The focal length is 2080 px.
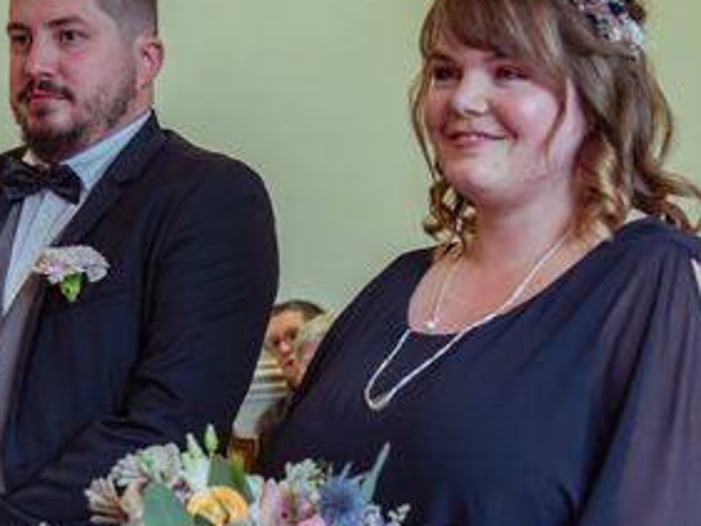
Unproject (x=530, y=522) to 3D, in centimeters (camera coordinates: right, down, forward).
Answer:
(17, 24, 195)

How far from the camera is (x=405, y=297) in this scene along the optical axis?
7.31ft

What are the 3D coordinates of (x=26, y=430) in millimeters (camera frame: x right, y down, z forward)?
(-421, 217, 2678)

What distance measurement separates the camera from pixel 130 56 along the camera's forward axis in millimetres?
2817

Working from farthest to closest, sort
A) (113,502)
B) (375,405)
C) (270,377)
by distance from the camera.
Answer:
(270,377)
(375,405)
(113,502)

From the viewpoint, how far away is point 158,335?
267 cm

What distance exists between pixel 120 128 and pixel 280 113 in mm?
4358

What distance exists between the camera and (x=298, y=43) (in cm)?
719

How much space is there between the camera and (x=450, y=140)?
2.08m

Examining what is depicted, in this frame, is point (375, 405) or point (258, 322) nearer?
point (375, 405)

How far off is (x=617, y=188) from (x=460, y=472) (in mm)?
335

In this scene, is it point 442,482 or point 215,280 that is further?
point 215,280

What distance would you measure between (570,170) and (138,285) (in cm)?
79

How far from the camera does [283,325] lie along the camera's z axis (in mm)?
6237

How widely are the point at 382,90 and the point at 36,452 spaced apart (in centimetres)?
490

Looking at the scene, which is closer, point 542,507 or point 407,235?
point 542,507

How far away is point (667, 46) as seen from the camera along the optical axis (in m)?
8.73

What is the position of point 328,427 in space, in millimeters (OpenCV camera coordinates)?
(-23, 166, 2092)

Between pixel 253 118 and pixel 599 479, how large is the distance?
5.20 m

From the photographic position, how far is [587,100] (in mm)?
2061

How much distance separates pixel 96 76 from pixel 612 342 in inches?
40.7

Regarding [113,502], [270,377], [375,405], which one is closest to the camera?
[113,502]

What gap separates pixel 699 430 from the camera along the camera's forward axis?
193 centimetres
